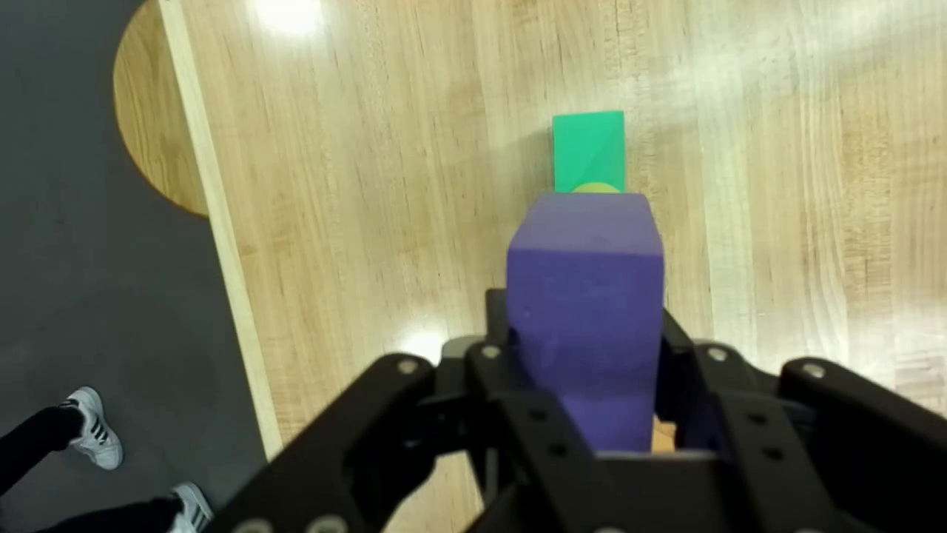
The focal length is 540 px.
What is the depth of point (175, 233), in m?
1.655
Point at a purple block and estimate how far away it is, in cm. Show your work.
Location: (587, 319)
Edges: (508, 319), (662, 323)
Apparent size = sqrt((662 - 508)**2 + (323 - 319)**2) = 154 px
Actual size ~ 3.8 cm
Distance = focal length * actual size / apparent size = 540 * 3.8 / 154 = 13.3 cm
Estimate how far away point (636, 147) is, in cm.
35.3
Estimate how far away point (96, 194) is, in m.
1.687
